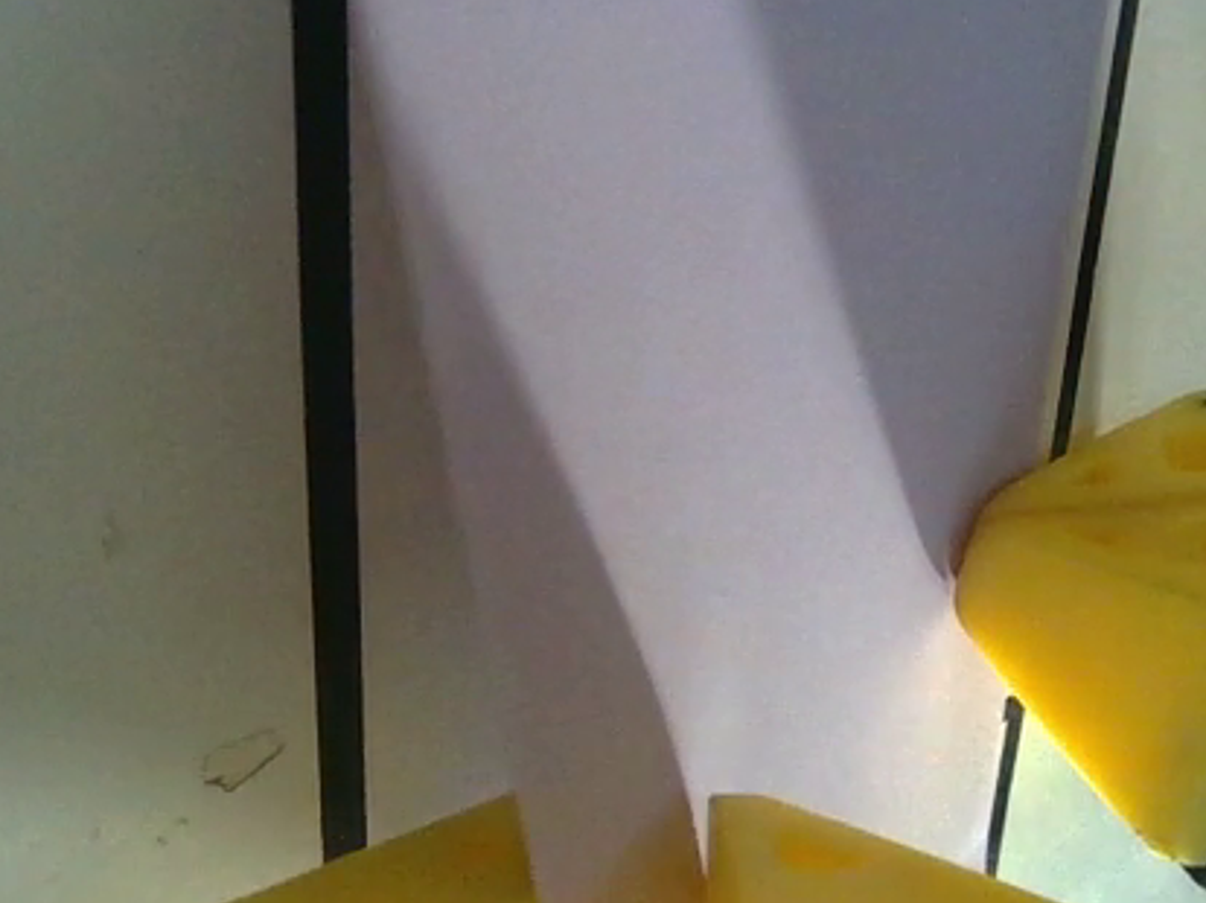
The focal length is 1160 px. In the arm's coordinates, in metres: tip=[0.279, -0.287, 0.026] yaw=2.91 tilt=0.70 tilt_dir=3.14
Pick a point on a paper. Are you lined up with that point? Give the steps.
Paper: at (741, 246)
Where the gripper would land if lowered vertically: (530, 763)
Error right in the image ≈ 0.023 m
Error up in the image ≈ 0.045 m
Image right, in the arm's axes = (cos(yaw), sin(yaw)) = (cos(2.91), sin(2.91)) = (-0.973, 0.230)
Image up, in the arm's axes = (-sin(yaw), cos(yaw)) = (-0.230, -0.973)
Move = error right · image right + error up · image up = 0.023 · (-0.973, 0.230) + 0.045 · (-0.230, -0.973) = (-0.033, -0.038) m
New position = tip + move = (0.279, -0.287) + (-0.033, -0.038) = (0.246, -0.325) m
Length of the move = √((-0.033)² + (-0.038)²) = 0.050 m
Lined up (within 0.02 m)? 0.050 ≥ 0.02, so no
